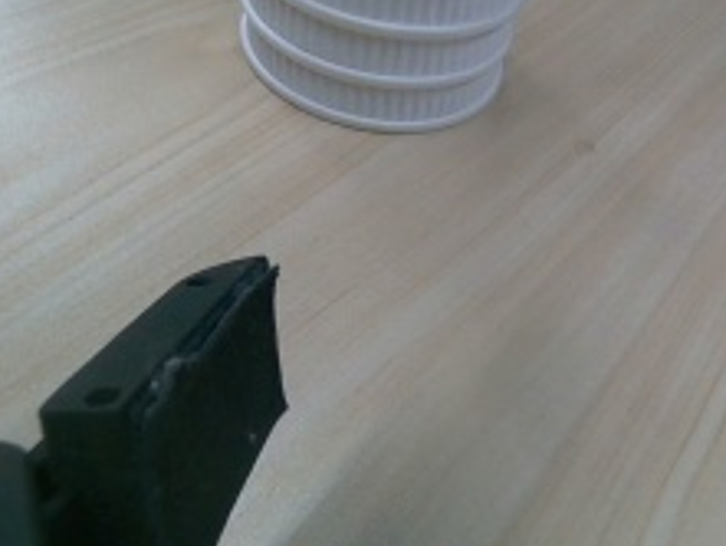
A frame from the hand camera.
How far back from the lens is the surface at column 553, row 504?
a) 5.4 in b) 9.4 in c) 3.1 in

a) 5.4 in

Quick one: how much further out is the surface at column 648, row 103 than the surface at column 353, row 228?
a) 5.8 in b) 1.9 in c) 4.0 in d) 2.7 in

b) 1.9 in

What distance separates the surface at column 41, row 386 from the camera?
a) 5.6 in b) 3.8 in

a) 5.6 in

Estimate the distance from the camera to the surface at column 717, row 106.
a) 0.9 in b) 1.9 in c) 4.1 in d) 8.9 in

d) 8.9 in

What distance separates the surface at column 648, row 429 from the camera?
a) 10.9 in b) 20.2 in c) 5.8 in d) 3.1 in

c) 5.8 in

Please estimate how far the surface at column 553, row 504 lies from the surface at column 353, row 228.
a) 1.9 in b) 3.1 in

b) 3.1 in

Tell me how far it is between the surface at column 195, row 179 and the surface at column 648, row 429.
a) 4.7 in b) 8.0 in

a) 4.7 in

